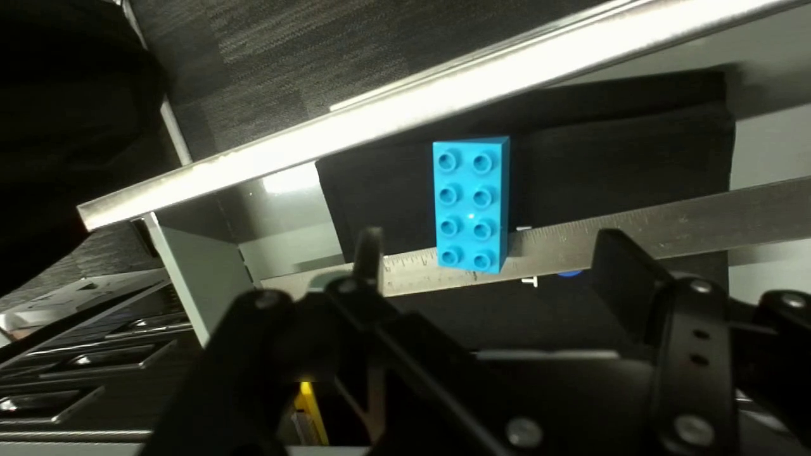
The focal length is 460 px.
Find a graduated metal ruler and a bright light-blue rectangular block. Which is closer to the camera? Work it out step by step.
Graduated metal ruler: at (716, 222), depth: about 20.0 cm
Bright light-blue rectangular block: at (467, 206), depth: about 22.6 cm
Comparison: 20.0 < 22.6
Closer to the camera: graduated metal ruler
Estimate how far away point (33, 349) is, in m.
0.72
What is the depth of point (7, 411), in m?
0.52
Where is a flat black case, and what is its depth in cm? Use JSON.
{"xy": [608, 151], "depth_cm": 23.5}
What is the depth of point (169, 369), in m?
0.50
